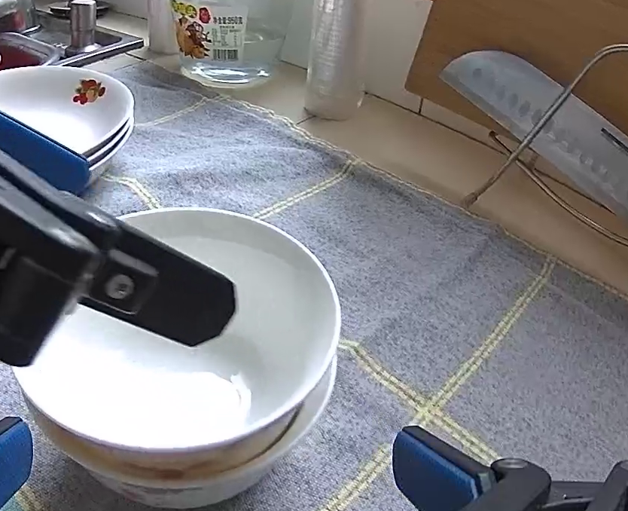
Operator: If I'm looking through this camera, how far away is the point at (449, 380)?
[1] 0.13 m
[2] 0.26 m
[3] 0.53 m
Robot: [2] 0.26 m
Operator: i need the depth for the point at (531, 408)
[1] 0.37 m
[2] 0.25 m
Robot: [2] 0.25 m
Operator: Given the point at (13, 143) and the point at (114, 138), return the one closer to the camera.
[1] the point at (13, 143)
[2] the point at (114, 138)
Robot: [1] the point at (13, 143)
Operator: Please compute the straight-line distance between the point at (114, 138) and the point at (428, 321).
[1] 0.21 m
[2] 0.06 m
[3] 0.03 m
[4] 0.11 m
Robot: [1] 0.21 m
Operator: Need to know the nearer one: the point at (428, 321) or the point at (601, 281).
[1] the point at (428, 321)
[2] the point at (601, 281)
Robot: [1] the point at (428, 321)
